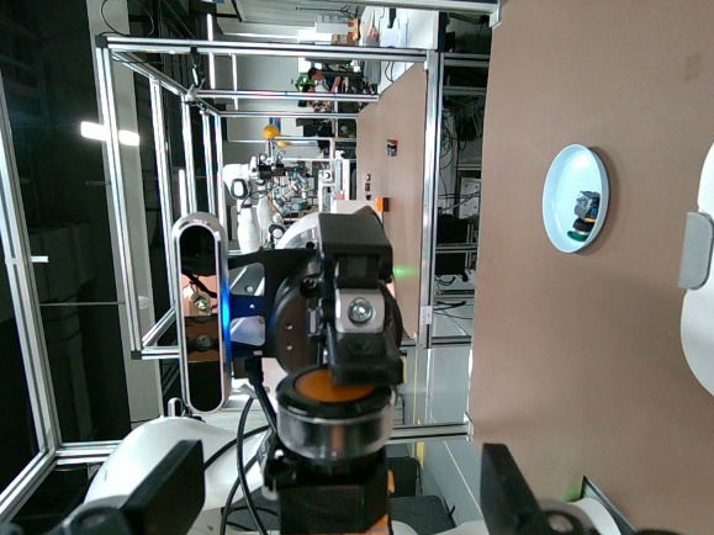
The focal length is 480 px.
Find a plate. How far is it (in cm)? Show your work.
Position in the image: (576, 174)
Opposite edges: (575, 144), (575, 250)
Span in the image = 250 - 144 = 106 px
Real span ≈ 18.6 cm
Distance = focal length × real span / span in the image = 480 × 18.6 / 106 = 84.2 cm
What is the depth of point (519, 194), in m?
1.071
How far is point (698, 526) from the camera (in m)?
0.589
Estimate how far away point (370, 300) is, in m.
0.172
